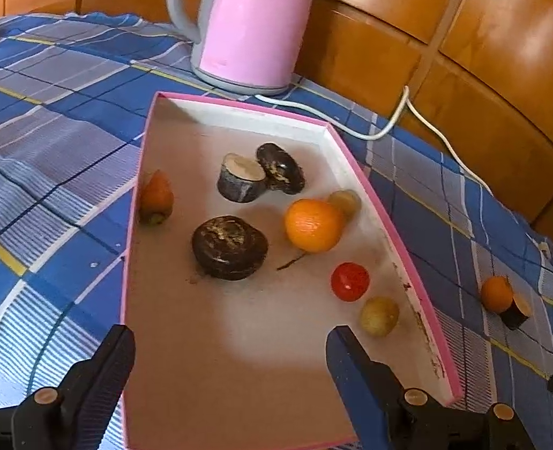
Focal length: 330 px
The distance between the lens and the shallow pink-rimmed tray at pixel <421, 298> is 20.8 cm.
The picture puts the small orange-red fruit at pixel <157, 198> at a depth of 19.7 cm.
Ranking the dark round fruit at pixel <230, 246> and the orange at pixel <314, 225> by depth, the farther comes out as the orange.
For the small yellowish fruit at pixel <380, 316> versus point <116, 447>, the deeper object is the small yellowish fruit at pixel <380, 316>.
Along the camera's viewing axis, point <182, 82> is 38.3 cm out.
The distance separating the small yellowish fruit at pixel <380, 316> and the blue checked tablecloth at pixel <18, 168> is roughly 28.2 cm.
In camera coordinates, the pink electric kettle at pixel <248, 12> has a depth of 33.5 cm.
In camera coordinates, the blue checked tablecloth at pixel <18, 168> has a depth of 19.6 cm.
